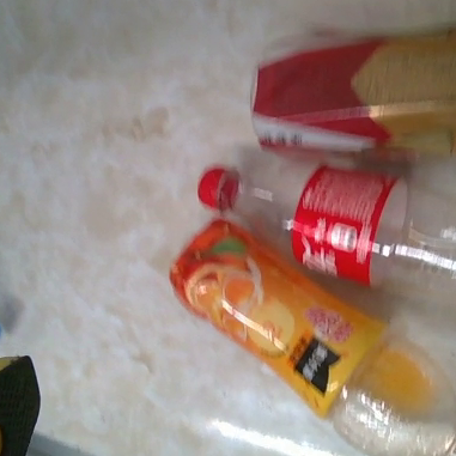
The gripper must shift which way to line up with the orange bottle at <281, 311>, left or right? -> Right.
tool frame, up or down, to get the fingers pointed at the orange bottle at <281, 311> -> Down.
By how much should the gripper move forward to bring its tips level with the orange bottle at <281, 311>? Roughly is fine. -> 14 cm.
